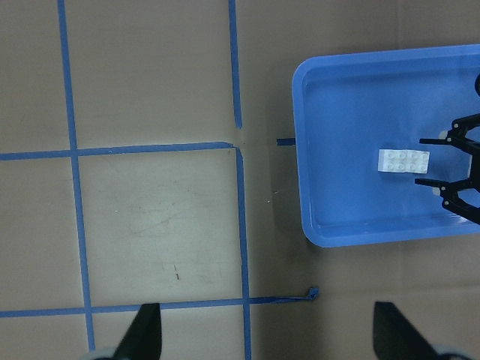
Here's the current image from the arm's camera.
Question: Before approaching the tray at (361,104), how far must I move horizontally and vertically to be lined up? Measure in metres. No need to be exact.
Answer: Right: 0.16 meters; up: 0.13 meters

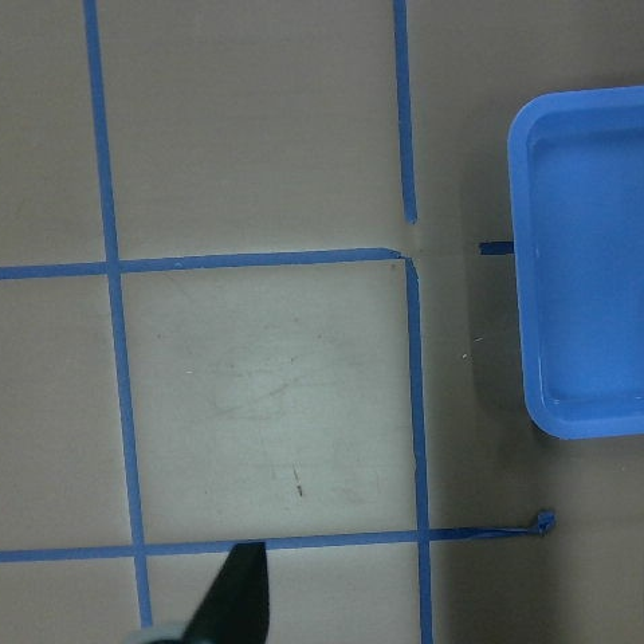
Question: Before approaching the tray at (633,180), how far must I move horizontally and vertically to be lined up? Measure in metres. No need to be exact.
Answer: Right: 0.17 meters; up: 0.14 meters

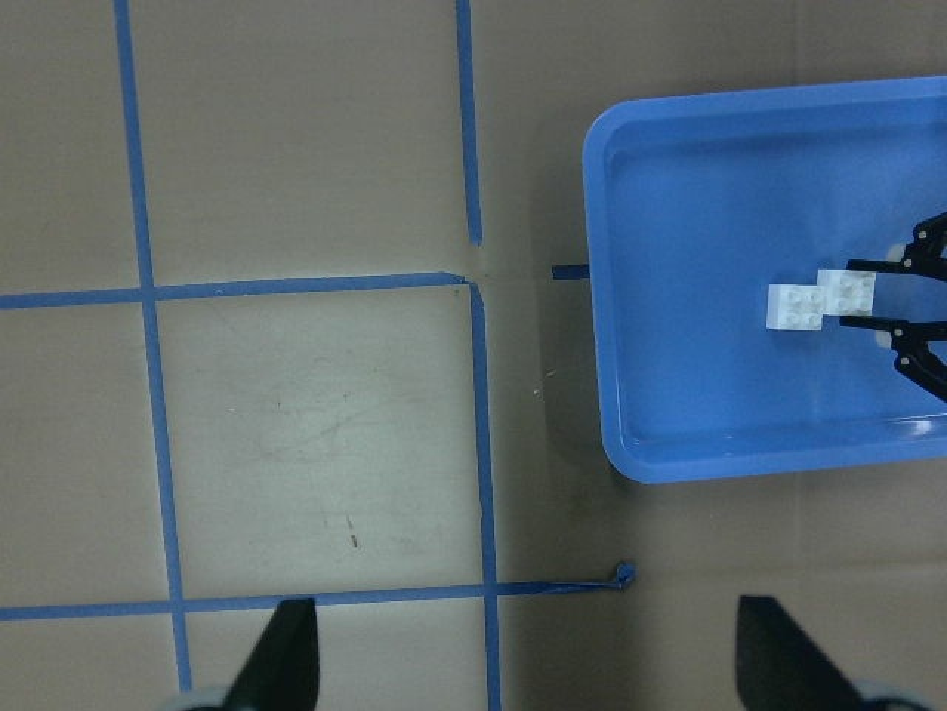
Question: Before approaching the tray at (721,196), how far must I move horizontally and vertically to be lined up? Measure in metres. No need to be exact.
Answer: Right: 0.17 meters; up: 0.14 meters

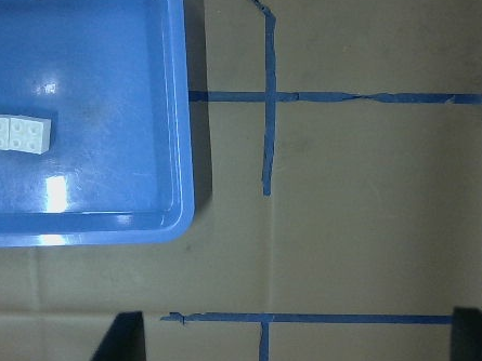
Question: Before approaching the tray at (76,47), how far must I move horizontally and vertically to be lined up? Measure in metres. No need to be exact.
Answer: Left: 0.19 meters; up: 0.12 meters

